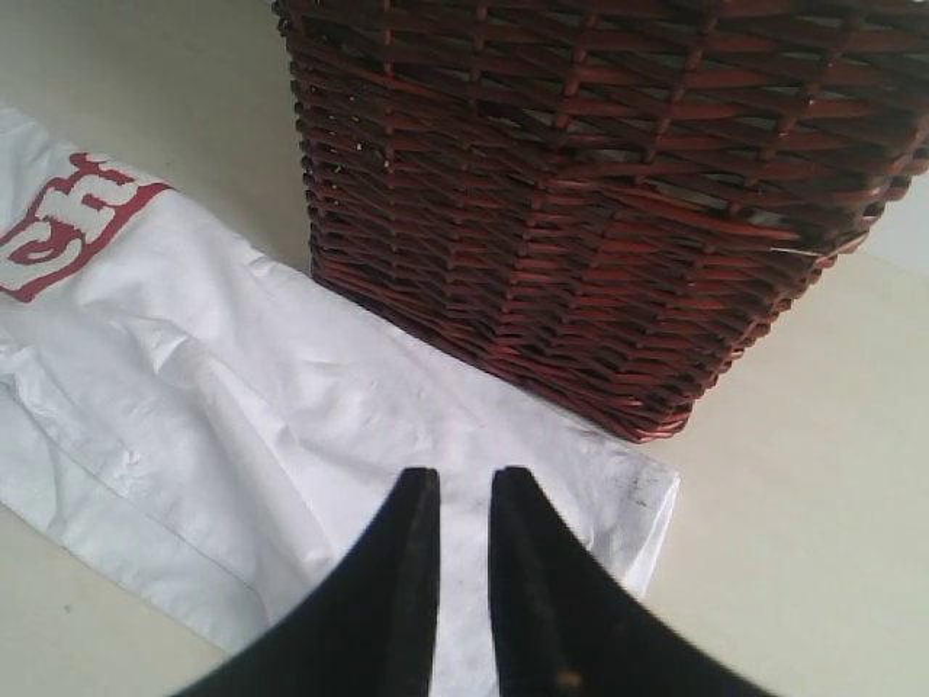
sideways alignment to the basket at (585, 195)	Right: 0.06 metres.
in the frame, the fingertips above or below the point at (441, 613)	Above.
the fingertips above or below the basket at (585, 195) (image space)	Below.
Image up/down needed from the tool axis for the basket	Up.
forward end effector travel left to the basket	0.22 metres.
